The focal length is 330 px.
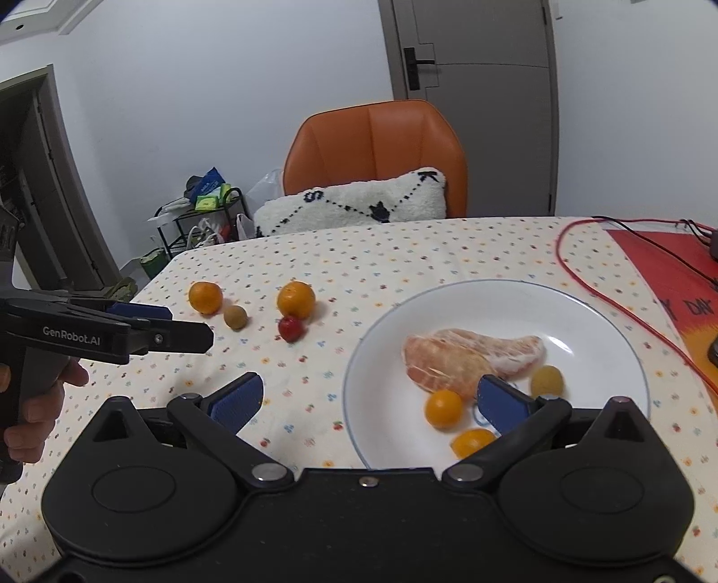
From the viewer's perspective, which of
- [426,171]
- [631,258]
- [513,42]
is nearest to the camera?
[631,258]

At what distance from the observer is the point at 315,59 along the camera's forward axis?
145.2cm

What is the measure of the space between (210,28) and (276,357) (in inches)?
83.14

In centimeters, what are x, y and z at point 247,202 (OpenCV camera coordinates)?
(-77.5, -59.3, 199.0)

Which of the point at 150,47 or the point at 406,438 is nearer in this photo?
the point at 406,438

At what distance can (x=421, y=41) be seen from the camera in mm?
1326

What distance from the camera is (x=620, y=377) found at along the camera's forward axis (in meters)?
0.180

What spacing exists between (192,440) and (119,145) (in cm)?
279.2

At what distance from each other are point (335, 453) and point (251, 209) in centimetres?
205.3

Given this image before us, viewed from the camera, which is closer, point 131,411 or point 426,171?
point 131,411

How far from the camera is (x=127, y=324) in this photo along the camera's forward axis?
0.470 feet

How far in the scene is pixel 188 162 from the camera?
73.75 inches

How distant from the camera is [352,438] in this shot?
176 mm

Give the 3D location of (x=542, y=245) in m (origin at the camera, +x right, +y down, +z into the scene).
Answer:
(0.223, -0.065, 0.387)

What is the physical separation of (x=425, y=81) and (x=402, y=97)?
0.501ft

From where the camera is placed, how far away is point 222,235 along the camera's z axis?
186.9cm

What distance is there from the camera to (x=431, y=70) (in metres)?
1.417

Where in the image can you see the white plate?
[584, 310]
